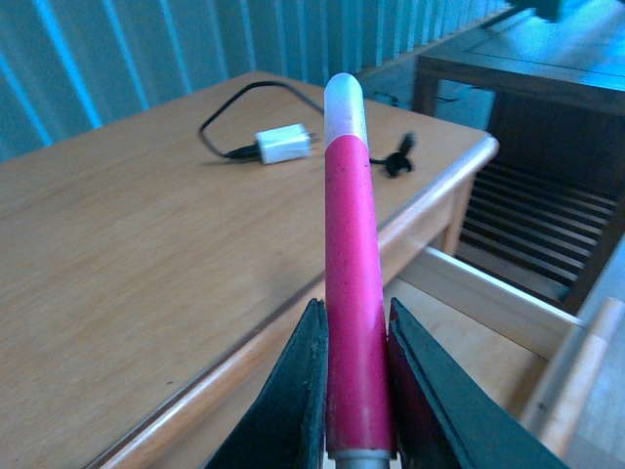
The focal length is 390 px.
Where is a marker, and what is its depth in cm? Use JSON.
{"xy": [358, 414], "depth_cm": 7.9}
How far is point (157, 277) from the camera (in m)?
0.275
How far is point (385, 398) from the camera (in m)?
0.083
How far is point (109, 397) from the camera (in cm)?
20.7
